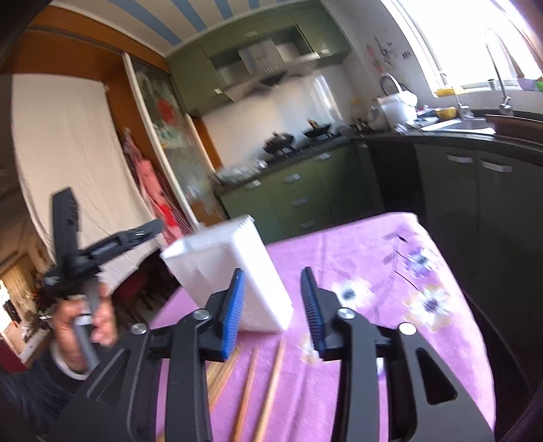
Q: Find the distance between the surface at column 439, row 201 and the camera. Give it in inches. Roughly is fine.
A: 28 in.
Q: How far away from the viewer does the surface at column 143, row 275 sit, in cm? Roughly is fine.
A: 168 cm.
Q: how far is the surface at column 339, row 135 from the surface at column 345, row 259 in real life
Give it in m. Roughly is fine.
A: 1.84 m.
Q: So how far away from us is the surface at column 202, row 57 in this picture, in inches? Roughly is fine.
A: 58 in.
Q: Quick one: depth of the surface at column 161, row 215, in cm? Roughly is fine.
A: 122 cm.
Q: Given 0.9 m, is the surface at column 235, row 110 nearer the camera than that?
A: Nope.
